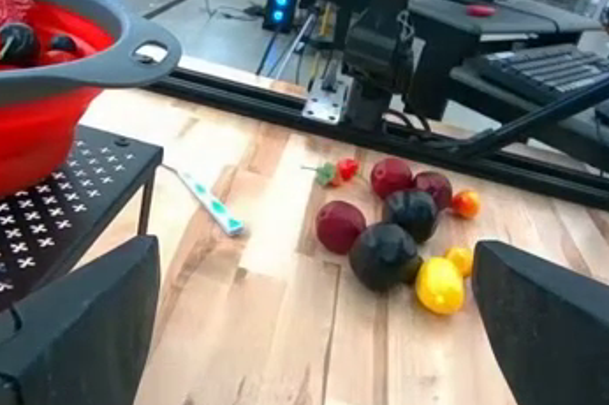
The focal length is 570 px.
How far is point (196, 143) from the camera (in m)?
0.554
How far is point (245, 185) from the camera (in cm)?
51.1
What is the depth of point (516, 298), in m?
0.091
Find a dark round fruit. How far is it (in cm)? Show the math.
Pixel: (386, 261)
Edge pixels: (374, 226), (393, 285)
Size in the image = √((393 − 374)² + (285 − 226)²) = 62 px
Physical size ≈ 4.8 cm
Depth = focal length × physical size / size in the image = 570 × 4.8 / 62 = 44.1 cm
